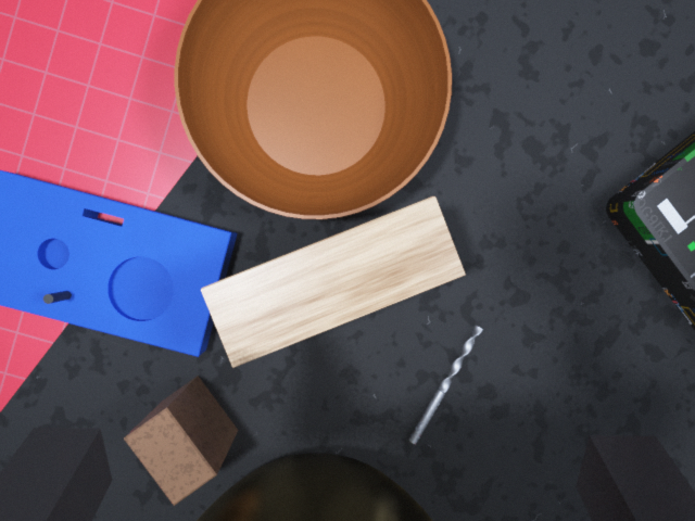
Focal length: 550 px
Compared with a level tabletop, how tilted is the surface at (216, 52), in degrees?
60°.

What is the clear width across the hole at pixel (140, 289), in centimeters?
3.2cm.

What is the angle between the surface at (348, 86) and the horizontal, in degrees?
0°.

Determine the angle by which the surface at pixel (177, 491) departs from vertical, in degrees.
90°.

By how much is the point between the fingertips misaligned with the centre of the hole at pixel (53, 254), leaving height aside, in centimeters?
14.3cm.

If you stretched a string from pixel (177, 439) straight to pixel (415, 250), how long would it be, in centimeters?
13.1cm.

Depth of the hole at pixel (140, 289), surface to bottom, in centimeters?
0.5cm.

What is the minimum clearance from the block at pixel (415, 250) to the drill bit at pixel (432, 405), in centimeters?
4.3cm.

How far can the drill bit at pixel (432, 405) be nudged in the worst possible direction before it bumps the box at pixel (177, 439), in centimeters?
9.1cm.

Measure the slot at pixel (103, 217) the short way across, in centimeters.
0.4cm.

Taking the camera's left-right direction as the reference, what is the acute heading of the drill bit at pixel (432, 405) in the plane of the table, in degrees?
60°.

